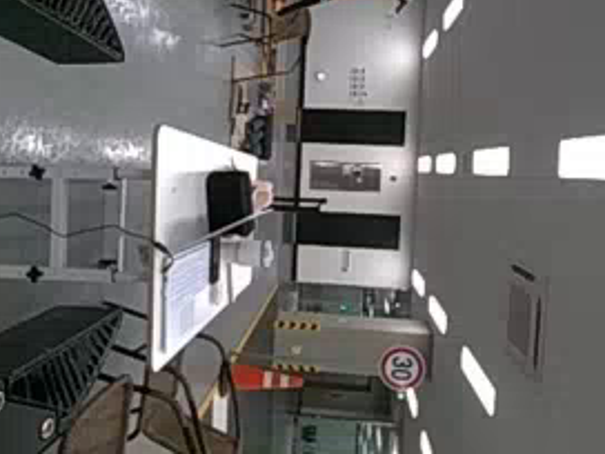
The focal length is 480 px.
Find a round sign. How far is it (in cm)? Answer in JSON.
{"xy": [403, 366], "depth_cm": 472.7}
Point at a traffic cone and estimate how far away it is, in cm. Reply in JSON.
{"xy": [256, 379], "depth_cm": 461.4}
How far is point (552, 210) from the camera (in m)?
3.60
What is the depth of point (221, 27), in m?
4.08
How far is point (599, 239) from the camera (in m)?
2.92
